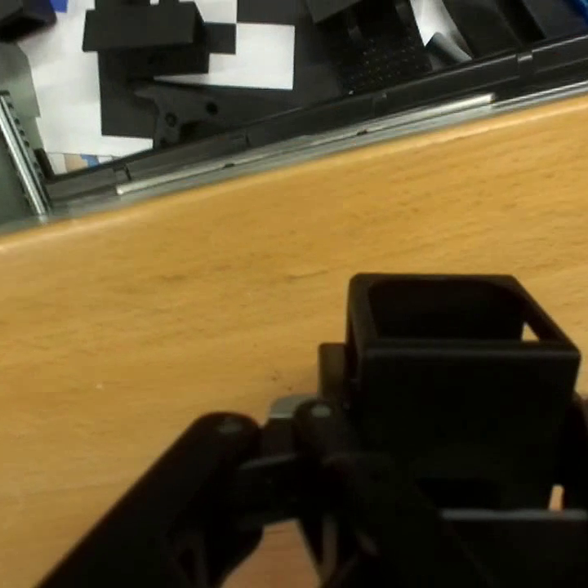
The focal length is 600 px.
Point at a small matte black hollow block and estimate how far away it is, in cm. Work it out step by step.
Pixel: (151, 33)
Edge pixels: (82, 47), (205, 34)
Apparent size = √((205 − 82)² + (47 − 34)²) = 124 px
True size ≈ 8.1 cm
Depth = focal length × true size / apparent size = 600 × 8.1 / 124 = 39.2 cm
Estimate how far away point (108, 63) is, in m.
0.440
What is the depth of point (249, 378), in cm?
24.7
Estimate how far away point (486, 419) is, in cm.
12.4
